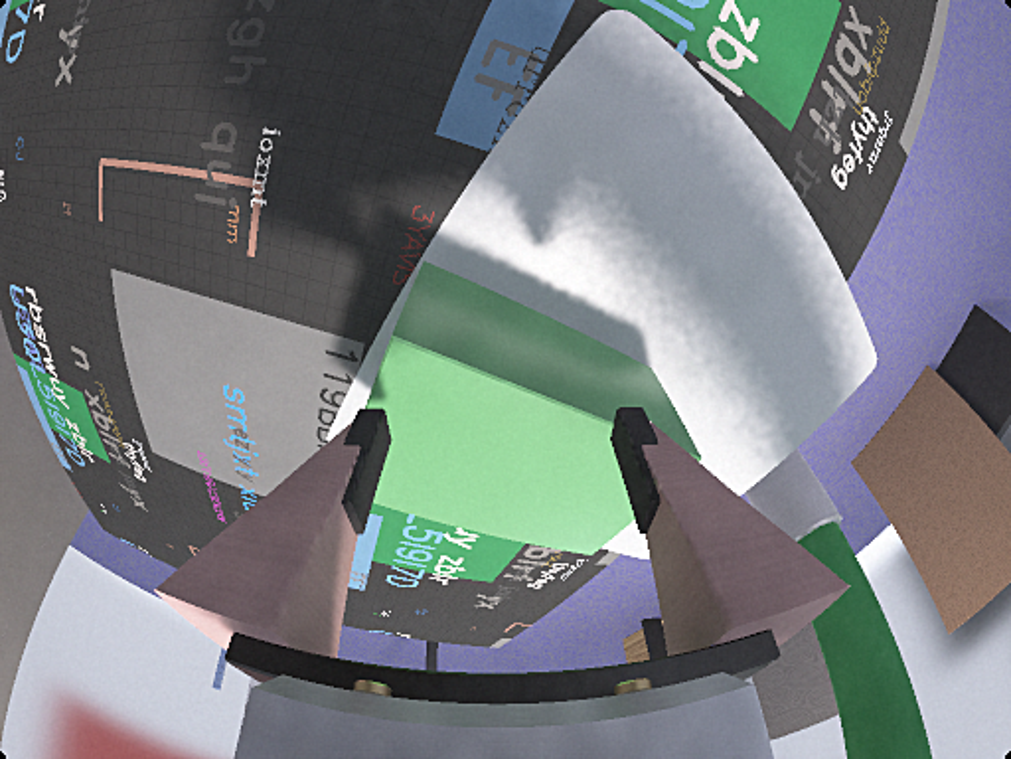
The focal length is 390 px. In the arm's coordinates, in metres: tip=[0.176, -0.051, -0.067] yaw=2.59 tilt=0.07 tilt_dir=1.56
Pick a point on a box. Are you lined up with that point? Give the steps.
Box: pixel (508, 418)
Going straight down, the gripper lands at: (499, 395)
Offset right in the image ≈ 0.002 m
Offset up in the image ≈ -0.009 m
Image right, in the arm's axes = (cos(yaw), sin(yaw)) = (cos(2.59), sin(2.59)) = (-0.852, 0.524)
Image up, in the arm's axes = (-sin(yaw), cos(yaw)) = (-0.524, -0.852)
Move = offset right × image right + offset up × image up = 0.002 × (-0.852, 0.524) + (-0.009) × (-0.524, -0.852) = (0.003, 0.009) m
Goal = tip + move = (0.176, -0.051) + (0.003, 0.009) = (0.179, -0.042) m
Distance to move = √(0.003² + 0.009²) = 0.009 m
Lined up (within 0.02 m)? 0.009 < 0.02, so yes
